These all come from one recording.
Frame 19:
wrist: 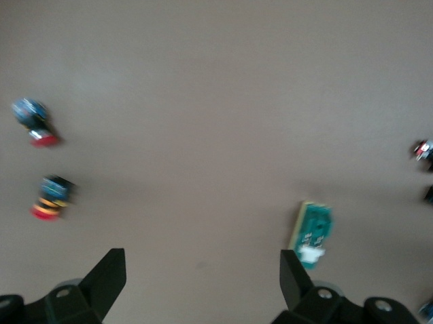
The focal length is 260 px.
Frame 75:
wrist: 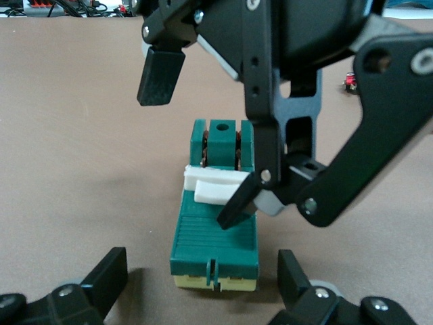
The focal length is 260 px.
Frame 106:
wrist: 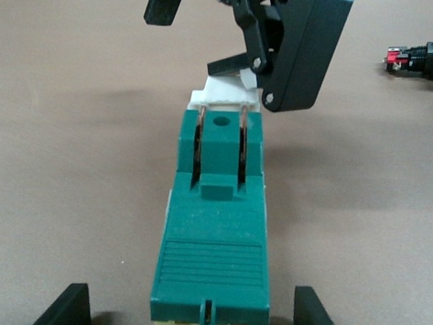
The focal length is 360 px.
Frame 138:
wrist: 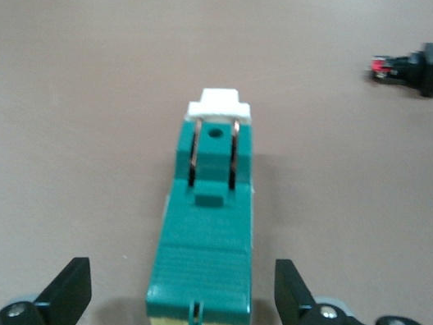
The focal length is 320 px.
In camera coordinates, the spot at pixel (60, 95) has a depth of twelve inches.
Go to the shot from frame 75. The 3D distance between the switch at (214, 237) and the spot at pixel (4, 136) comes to ten inches.
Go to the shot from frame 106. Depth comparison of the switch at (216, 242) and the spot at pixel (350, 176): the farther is the spot at pixel (350, 176).
